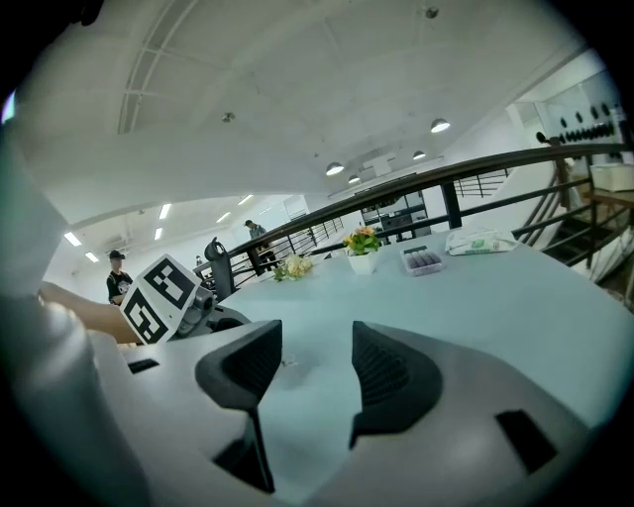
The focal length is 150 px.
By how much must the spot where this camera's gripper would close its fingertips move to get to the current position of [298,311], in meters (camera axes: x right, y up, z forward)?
(-0.044, -0.111, 0.277)

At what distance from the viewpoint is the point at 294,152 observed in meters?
3.869

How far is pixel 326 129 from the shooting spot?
3.271 meters

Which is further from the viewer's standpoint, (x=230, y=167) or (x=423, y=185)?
(x=230, y=167)

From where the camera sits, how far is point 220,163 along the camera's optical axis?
2.303 m

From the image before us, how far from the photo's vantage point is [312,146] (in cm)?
380.1

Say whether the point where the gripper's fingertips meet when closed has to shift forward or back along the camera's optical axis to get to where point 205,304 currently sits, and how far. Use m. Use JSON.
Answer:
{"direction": "forward", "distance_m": 0.053}

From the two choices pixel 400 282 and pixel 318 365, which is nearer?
pixel 318 365

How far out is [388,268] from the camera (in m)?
0.425

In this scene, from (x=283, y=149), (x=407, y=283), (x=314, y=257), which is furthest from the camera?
(x=283, y=149)

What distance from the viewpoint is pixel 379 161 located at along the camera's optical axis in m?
4.949

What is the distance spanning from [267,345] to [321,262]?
67.9cm

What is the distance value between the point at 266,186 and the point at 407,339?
13.002 feet

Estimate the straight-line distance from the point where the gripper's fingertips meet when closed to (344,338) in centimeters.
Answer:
17.8

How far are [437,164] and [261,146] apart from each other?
6098 mm

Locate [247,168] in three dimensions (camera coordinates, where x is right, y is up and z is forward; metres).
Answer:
(-1.531, 1.771, 2.842)

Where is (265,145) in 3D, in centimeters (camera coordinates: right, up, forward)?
(-125.8, 256.4, 309.8)

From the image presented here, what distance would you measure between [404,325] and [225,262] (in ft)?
3.932

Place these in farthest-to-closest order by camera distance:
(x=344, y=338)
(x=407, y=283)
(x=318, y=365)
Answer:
1. (x=407, y=283)
2. (x=344, y=338)
3. (x=318, y=365)

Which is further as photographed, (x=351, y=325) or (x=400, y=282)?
(x=400, y=282)

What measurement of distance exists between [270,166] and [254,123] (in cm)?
114.2

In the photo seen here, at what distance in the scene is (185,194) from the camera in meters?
1.883

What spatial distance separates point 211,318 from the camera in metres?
0.171

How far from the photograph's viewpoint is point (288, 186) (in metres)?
4.123

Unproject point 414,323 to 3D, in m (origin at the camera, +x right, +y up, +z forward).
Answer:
(0.161, -0.121, 0.209)

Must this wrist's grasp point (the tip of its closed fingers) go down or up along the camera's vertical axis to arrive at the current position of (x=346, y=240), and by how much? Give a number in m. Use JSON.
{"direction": "up", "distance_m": 0.085}

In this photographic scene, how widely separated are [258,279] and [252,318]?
488 mm
